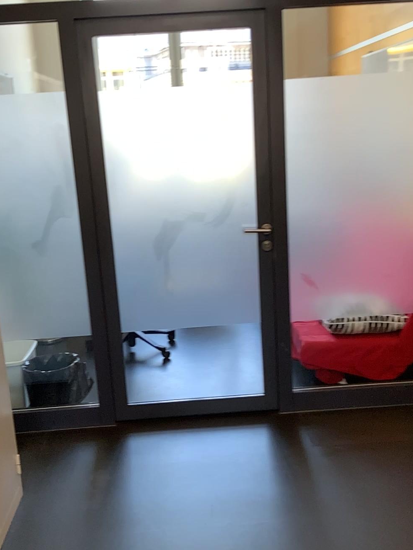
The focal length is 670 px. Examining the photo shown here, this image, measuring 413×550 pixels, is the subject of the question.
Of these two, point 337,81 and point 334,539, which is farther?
point 337,81

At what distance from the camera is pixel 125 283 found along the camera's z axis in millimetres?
3518

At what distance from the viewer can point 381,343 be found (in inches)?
145

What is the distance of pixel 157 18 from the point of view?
10.4 feet

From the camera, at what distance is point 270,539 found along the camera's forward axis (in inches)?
100

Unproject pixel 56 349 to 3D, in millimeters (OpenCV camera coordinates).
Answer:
(-860, 428, 3835)

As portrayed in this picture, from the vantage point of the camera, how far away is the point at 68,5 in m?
3.16

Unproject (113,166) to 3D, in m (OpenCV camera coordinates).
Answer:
(-0.47, -0.54, 3.38)

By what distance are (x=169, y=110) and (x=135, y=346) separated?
1.24 metres

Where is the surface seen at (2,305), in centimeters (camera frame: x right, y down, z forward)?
(-104, 16, 343)

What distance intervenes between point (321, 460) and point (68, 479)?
1.18 meters

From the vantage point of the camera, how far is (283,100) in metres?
3.33

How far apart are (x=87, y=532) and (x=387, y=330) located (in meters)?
1.93

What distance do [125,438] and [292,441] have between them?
862 millimetres

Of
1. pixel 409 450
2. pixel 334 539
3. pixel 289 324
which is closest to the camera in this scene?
pixel 334 539

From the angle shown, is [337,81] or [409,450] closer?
[409,450]

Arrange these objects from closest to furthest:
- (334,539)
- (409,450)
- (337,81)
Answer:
(334,539) → (409,450) → (337,81)

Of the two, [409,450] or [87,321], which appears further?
[87,321]

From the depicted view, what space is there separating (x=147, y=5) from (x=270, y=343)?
1.79 m

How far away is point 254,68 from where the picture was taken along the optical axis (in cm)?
326

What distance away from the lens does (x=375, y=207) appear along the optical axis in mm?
3460

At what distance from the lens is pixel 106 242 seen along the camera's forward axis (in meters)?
3.40

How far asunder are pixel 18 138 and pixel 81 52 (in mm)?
515
